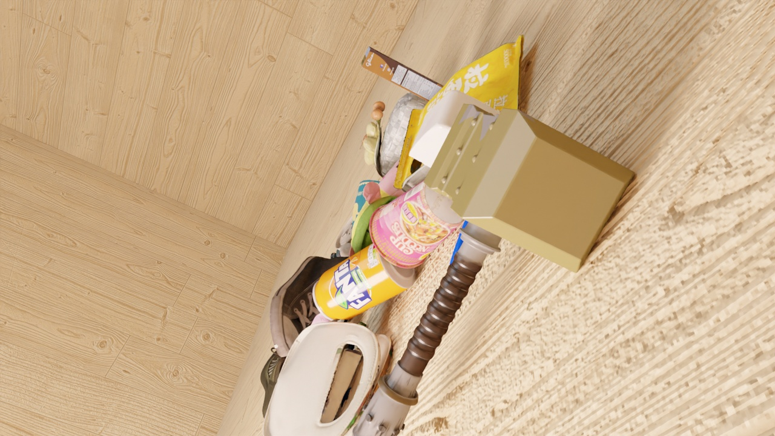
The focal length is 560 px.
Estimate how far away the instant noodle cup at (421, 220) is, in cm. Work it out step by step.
Endpoints: (383, 257), (447, 197)
Actual size ≈ 11.5 cm
Size in pixels = sqrt((447 - 383)^2 + (257 - 197)^2) = 88 px
Depth = focal length * actual size / size in pixels = 560 * 11.5 / 88 = 73.2 cm
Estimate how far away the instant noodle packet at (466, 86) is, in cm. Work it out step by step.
Endpoints: (522, 36), (395, 187)
Actual size ≈ 27.4 cm
Size in pixels = sqrt((522 - 395)^2 + (187 - 36)^2) = 197 px
Depth = focal length * actual size / size in pixels = 560 * 27.4 / 197 = 77.9 cm
